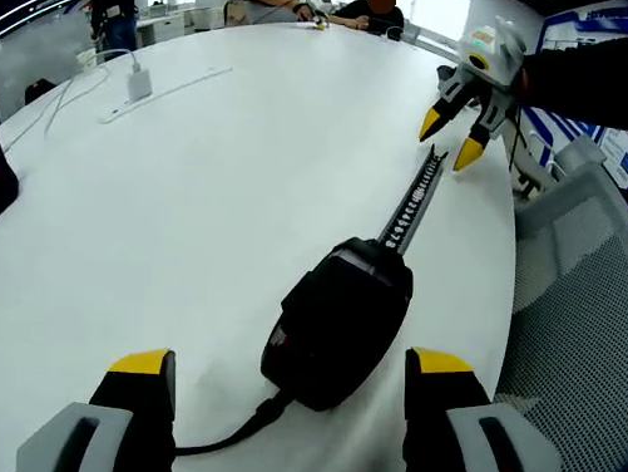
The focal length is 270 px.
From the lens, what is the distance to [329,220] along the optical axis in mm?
232

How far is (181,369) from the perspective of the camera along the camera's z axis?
0.441 feet

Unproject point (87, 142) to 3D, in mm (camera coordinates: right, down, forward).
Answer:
(-327, -135, 261)

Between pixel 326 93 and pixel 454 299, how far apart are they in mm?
388

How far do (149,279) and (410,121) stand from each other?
17.36 inches

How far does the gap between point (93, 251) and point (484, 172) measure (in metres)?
0.51

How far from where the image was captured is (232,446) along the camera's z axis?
0.11m

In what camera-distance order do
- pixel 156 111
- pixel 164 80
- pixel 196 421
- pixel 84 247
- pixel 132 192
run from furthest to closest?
pixel 164 80
pixel 156 111
pixel 132 192
pixel 84 247
pixel 196 421

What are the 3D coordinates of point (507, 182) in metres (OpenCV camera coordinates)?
(0.322, -0.085, 0.348)

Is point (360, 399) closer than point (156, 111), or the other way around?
point (360, 399)

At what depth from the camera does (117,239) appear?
0.595 feet

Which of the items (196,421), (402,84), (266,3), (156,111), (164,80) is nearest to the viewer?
(196,421)

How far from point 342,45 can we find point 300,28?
1.456 feet

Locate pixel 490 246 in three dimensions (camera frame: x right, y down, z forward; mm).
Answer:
(198, 13, 249)

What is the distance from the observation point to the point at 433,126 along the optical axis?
31.2 cm

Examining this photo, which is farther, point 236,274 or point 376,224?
point 376,224

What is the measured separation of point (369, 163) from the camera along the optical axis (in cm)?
29.7

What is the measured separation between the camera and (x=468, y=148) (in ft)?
0.95

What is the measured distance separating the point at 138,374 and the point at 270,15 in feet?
5.41

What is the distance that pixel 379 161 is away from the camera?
30.5 centimetres

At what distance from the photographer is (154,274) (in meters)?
0.17

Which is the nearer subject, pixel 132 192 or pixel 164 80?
pixel 132 192

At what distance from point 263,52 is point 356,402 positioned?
771 millimetres
